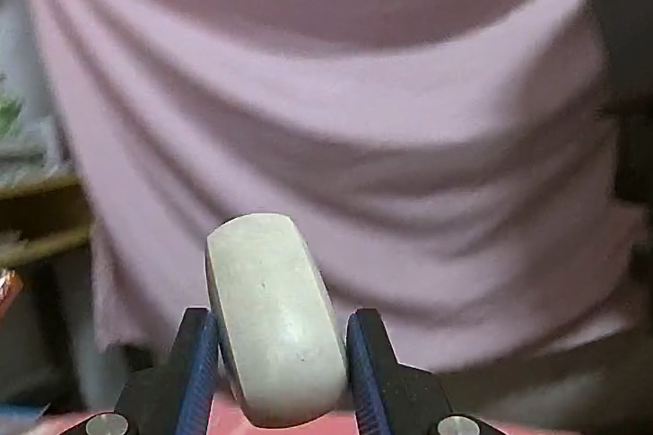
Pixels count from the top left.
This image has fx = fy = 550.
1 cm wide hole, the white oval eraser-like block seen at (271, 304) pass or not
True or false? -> False.
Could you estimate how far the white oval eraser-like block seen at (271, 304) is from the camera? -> 11.3 cm.
